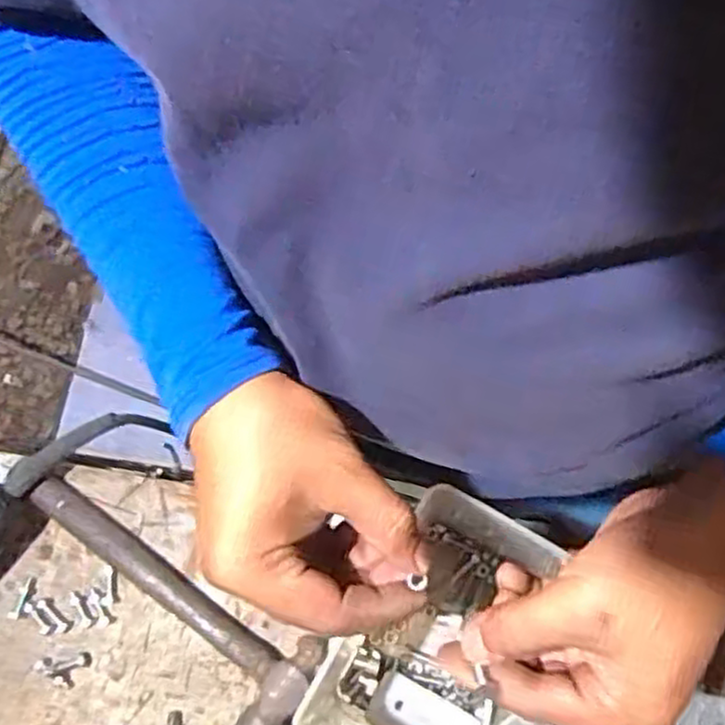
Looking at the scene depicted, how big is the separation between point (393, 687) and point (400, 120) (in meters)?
0.434

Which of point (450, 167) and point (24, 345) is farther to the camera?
point (24, 345)

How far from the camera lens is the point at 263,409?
32.9 cm

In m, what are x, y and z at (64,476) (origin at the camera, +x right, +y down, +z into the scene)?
(-0.234, 0.090, 0.600)

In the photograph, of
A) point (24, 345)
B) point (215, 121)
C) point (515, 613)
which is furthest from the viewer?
point (24, 345)

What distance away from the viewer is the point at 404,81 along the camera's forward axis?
195 millimetres

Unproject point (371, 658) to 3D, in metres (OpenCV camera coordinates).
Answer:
(0.008, 0.215, 0.538)

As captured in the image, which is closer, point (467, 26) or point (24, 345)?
point (467, 26)

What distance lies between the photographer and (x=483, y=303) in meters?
0.265

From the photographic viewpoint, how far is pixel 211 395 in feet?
1.095

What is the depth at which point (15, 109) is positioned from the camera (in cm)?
36.6

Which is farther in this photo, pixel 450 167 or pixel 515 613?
pixel 515 613

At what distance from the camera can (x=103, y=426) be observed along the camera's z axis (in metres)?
0.600

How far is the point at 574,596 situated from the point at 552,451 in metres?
0.073

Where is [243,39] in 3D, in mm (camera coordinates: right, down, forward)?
(-32, -87, 203)

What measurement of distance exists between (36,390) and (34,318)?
161 mm

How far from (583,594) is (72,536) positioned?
1.415ft

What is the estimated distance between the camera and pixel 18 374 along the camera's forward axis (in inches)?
58.78

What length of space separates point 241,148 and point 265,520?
15.0 centimetres

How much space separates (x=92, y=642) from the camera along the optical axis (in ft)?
1.854

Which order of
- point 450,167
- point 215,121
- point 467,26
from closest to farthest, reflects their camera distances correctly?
point 467,26
point 450,167
point 215,121

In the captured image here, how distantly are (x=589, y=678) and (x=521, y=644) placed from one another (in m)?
0.033

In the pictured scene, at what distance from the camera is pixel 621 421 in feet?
1.037
